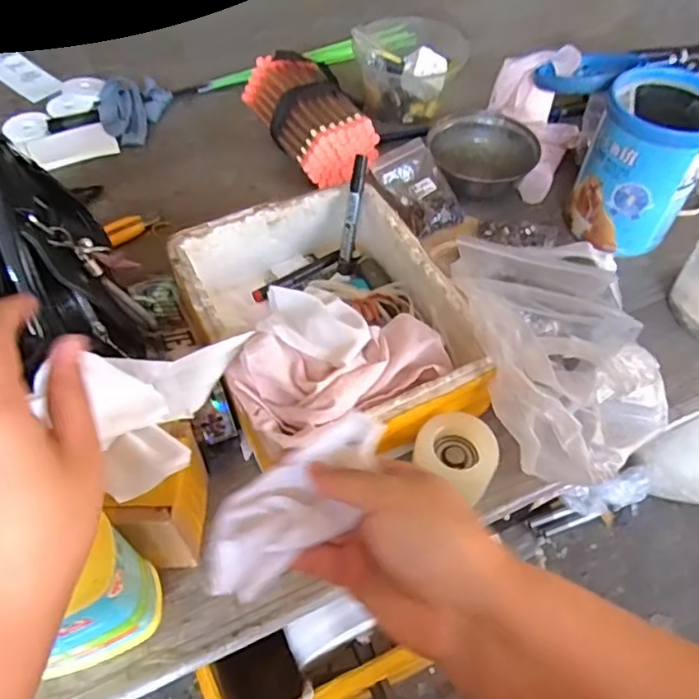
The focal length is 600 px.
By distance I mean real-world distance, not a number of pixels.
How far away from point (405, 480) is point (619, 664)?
0.364 feet

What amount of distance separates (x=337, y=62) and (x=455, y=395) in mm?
622

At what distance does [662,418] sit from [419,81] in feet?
1.84

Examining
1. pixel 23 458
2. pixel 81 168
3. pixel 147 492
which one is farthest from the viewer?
pixel 81 168

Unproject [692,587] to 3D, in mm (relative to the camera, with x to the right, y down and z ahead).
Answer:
(725, 502, 1257)

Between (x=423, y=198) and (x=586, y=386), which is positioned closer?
(x=586, y=386)

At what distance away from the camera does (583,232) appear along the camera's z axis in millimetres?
740

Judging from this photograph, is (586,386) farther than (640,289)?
No

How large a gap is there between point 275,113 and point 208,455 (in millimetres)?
489

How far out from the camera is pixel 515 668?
24.1 cm

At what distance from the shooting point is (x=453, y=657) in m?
0.25

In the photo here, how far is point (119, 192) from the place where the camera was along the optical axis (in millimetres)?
802

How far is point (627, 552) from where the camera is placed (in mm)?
1287

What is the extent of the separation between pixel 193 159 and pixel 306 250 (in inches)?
11.48

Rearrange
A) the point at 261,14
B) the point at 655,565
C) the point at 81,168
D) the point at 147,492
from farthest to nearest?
the point at 655,565, the point at 261,14, the point at 81,168, the point at 147,492

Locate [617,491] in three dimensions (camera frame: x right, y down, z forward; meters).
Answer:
(0.592, 0.313, 1.314)

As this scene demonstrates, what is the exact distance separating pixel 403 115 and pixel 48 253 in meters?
0.59

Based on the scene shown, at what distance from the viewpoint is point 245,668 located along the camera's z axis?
3.392 ft

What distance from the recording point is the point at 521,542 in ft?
4.27

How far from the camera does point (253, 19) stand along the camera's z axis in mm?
1035

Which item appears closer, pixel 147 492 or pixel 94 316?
pixel 147 492

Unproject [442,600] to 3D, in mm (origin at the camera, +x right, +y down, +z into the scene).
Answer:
(40, 106, 252)

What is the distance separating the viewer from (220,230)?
0.62 m
